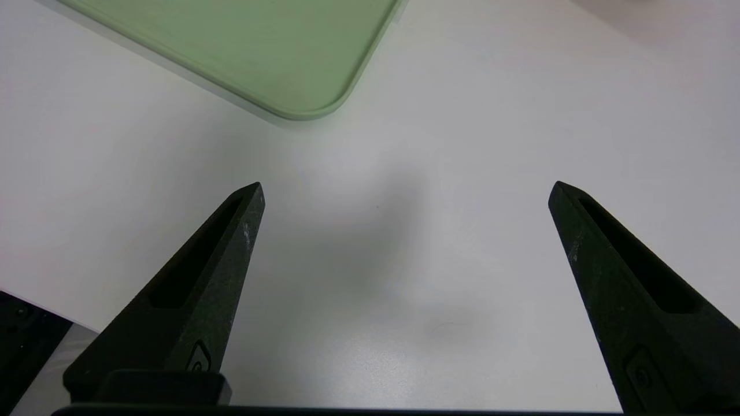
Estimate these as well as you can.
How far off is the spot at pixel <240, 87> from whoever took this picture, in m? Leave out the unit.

0.221

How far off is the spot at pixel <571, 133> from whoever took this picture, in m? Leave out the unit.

0.277

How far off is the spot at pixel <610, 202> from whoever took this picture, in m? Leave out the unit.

0.271

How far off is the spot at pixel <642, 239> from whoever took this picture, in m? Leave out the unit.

0.270

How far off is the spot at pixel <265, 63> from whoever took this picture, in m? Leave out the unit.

0.230

